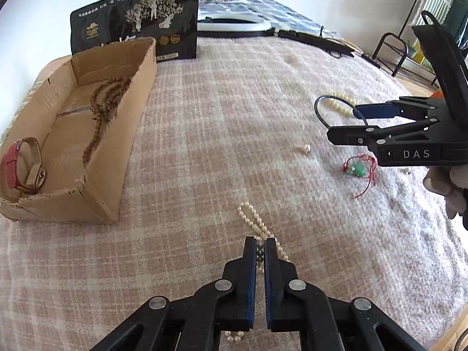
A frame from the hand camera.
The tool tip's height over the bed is 1.3 inches.
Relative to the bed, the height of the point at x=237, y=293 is 2.9 inches.
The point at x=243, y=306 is 3.1 inches above the bed.
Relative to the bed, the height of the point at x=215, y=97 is 0.0 inches.
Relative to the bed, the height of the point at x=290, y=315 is 3.3 inches.
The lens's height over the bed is 6.3 inches.
